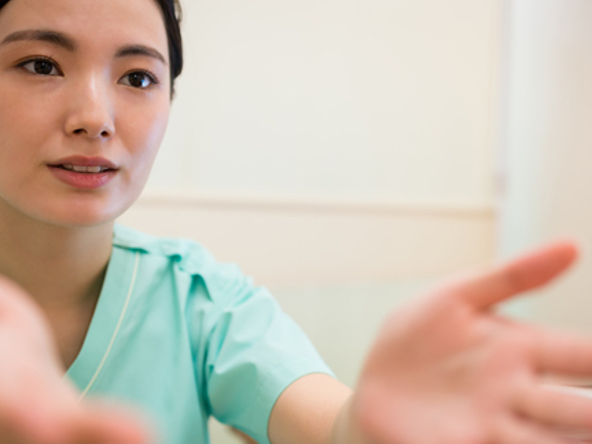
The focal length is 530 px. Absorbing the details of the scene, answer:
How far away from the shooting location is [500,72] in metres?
1.57

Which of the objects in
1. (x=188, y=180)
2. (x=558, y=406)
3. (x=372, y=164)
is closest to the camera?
(x=558, y=406)

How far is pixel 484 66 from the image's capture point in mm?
1564

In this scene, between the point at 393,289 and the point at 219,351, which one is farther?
the point at 393,289

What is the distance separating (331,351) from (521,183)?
789 millimetres

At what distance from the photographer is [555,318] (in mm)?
1541

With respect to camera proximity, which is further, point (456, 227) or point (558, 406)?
point (456, 227)

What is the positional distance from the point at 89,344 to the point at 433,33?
1240mm

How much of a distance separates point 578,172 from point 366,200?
58 centimetres

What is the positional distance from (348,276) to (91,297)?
0.80m

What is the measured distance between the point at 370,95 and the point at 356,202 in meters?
0.28

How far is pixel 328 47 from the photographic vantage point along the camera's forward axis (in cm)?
133

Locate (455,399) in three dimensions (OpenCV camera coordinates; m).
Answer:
(0.09, 0.10, 0.30)

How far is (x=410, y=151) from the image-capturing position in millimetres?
1470

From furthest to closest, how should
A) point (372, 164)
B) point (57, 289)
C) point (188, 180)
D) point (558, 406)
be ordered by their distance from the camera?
1. point (372, 164)
2. point (188, 180)
3. point (57, 289)
4. point (558, 406)

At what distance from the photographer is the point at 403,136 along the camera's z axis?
1.46m

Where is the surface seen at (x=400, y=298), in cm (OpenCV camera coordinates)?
(30, 22, 148)

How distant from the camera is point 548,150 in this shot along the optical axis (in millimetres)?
1505

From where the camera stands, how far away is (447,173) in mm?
1534

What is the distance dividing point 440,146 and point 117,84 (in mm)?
1112

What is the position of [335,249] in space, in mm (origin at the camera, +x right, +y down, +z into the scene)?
(104, 72, 1362)

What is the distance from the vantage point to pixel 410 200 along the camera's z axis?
1.48 m

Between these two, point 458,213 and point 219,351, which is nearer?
point 219,351
